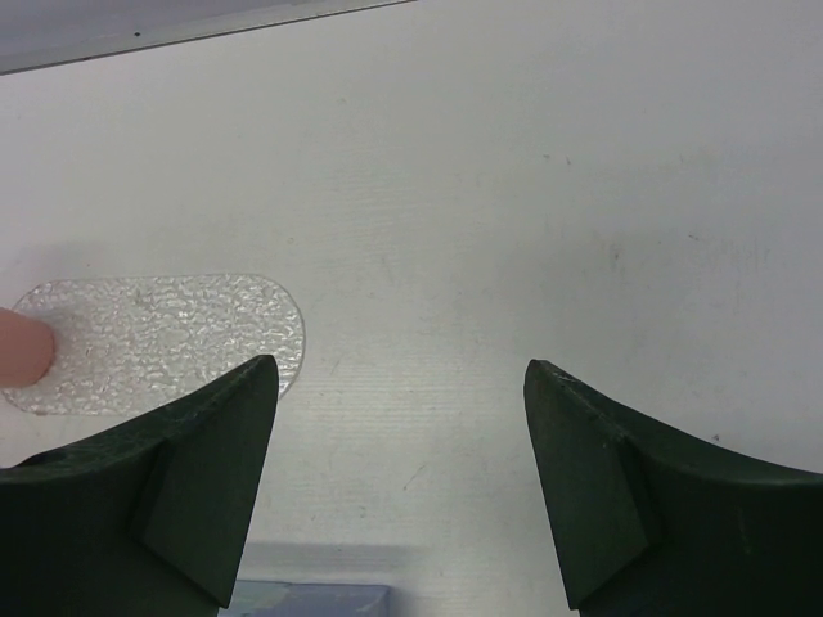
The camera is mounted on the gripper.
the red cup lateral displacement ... left 12.2 inches
